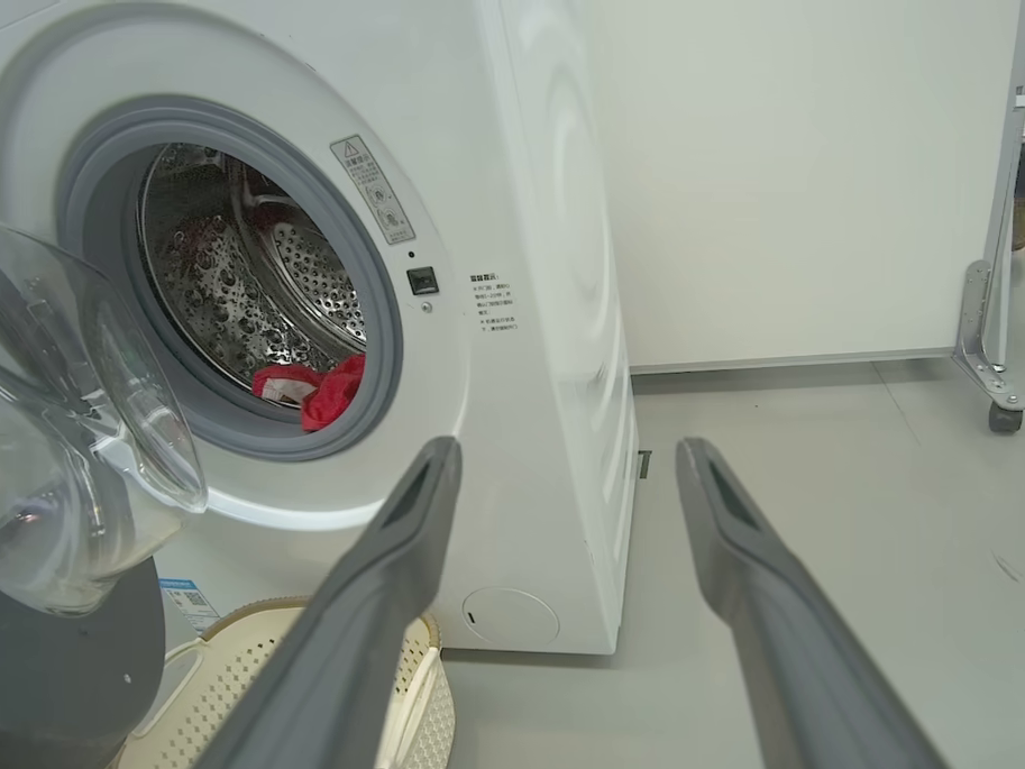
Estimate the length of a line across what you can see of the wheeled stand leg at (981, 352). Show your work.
Real size ≈ 25.7 cm
Endpoints: (964, 283), (1002, 432)
Size in the image = sqrt((1002 - 964)^2 + (432 - 283)^2) = 154 px
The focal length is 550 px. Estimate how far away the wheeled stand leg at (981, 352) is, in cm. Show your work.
Distance from the camera = focal length * real size / size in the image = 550 * 25.7 / 154 = 91.8 cm
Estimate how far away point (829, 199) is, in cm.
87.0
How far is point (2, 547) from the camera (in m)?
0.279
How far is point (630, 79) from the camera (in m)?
0.831
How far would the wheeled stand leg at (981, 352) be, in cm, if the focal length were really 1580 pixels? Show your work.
Distance from the camera = focal length * real size / size in the image = 1580 * 25.7 / 154 = 263.7 cm
